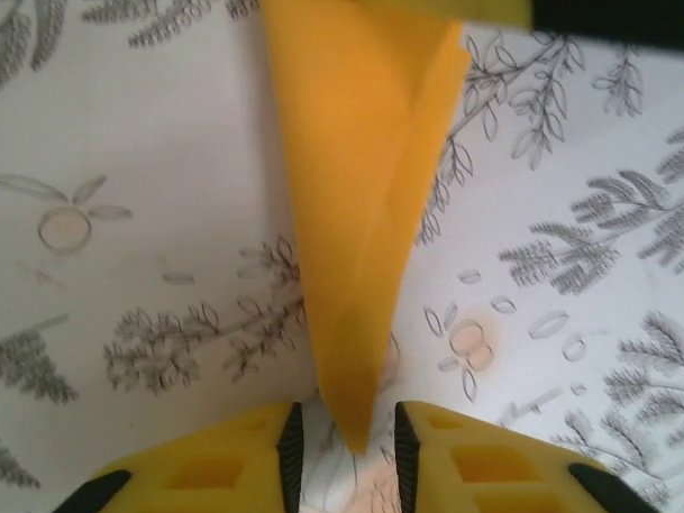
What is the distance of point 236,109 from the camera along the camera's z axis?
83mm

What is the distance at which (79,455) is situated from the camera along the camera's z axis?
86mm

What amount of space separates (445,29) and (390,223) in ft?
0.130

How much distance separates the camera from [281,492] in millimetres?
70

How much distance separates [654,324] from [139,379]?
13.0 cm

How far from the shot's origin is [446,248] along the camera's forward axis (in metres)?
0.099

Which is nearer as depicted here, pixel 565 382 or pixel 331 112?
pixel 331 112

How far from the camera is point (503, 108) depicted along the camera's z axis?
0.097 metres

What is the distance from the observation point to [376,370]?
0.097 metres

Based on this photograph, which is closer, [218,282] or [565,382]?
[218,282]

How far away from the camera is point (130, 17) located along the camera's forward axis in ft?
0.250

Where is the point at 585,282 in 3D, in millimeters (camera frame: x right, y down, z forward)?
(62, 7, 111)

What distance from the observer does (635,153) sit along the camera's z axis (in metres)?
0.108

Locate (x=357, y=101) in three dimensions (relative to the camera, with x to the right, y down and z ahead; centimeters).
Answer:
(0.3, -2.9, 8.3)

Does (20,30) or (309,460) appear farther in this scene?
(309,460)

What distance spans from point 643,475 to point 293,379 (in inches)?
4.38

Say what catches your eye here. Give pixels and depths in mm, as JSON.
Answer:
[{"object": "table", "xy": [145, 125], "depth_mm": 79}, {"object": "bright-orange paper plane", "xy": [358, 182], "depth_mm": 86}]

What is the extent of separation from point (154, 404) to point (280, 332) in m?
0.029
